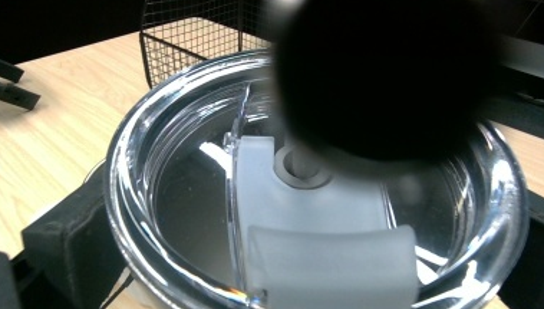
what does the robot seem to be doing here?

it seems to be handling a clear glass lid, maybe picking it up or putting it down.

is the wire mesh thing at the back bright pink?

no, it's black

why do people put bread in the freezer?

freezing slows down mold and staling, so the bread keeps for longer.

How far away does point x=104, y=23 sit from the point where this was shot in cm? No need to be exact. Just the number.

133

Please report the distance between the lens and point x=108, y=117. Report lengths in cm. No need to be exact. Just the number.

42

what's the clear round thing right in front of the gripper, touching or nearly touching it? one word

lid

please estimate depth for the basket at x=191, y=28
Report lengths in cm. No need to be exact. Just the number.

71

